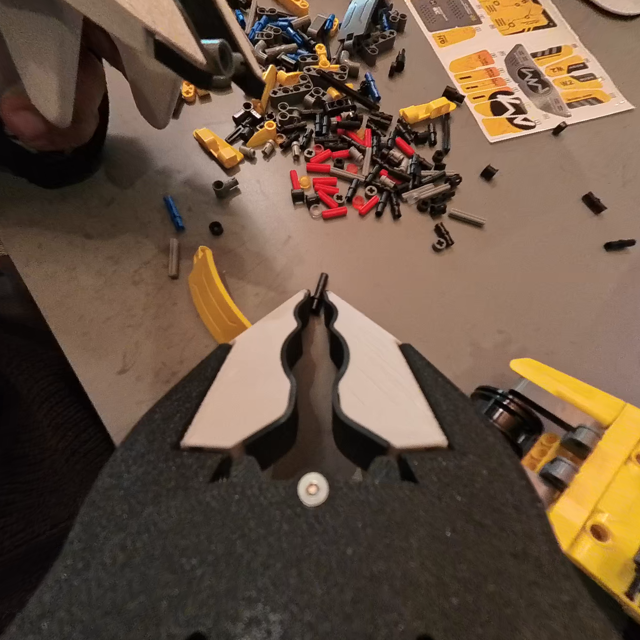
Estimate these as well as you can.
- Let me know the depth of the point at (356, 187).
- 17.1 centimetres
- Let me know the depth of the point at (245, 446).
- 6.4 centimetres
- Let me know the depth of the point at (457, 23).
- 22.5 centimetres
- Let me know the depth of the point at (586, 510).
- 9.3 centimetres
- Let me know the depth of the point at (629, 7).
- 23.6 centimetres
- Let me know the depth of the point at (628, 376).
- 15.3 centimetres
